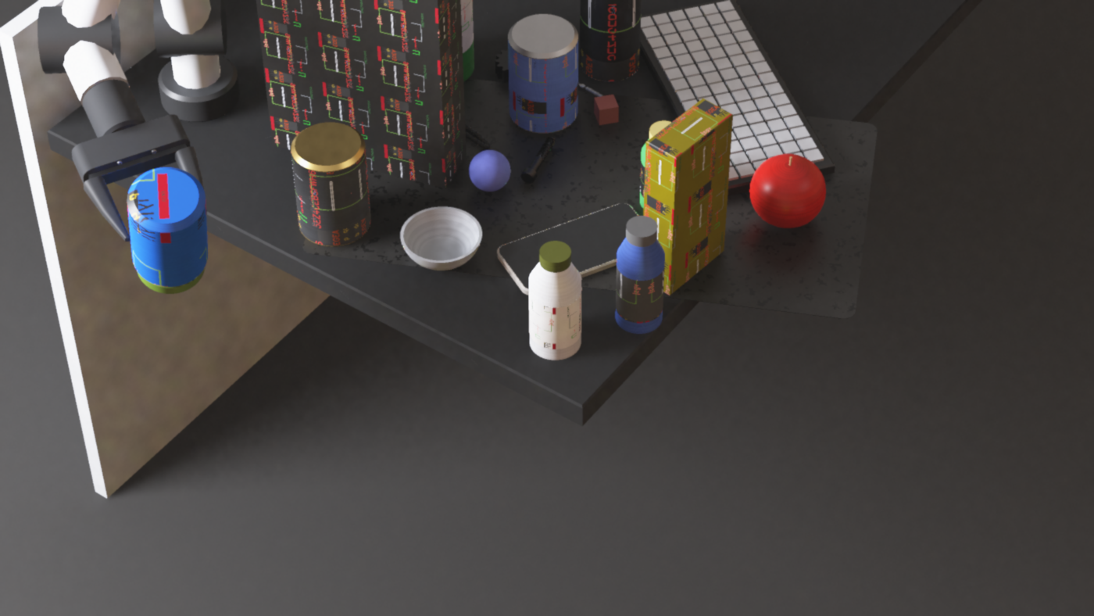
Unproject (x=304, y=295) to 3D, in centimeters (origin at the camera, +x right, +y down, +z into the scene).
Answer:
(-32.5, -1.7, 317.8)

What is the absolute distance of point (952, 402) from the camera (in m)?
3.09

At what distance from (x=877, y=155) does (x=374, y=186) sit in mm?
1158

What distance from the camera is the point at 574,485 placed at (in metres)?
2.99

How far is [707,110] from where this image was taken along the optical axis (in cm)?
228.9

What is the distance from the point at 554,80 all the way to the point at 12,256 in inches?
43.78

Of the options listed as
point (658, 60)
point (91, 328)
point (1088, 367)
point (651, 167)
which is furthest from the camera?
point (1088, 367)

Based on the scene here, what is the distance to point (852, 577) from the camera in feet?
9.47

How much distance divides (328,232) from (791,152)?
1.622 ft

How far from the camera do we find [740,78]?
8.484 ft

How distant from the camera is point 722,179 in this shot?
2.33 metres

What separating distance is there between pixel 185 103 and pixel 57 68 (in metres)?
0.26

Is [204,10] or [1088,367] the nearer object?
[204,10]

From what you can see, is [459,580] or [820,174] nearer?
[820,174]

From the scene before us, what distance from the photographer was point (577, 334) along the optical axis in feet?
7.54

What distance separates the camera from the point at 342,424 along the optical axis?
3067 millimetres

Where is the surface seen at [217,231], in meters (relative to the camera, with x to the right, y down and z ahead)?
(-0.342, -0.080, 2.466)
